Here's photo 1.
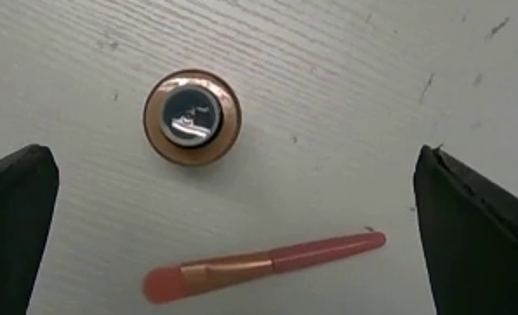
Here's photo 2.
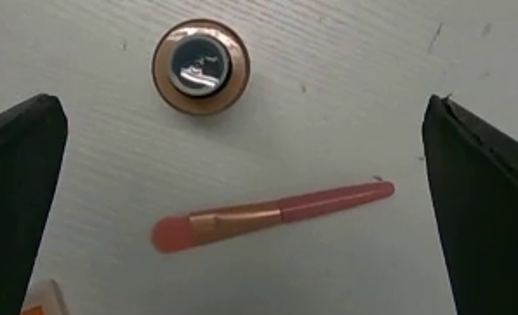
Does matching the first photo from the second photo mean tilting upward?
yes
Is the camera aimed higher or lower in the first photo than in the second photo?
higher
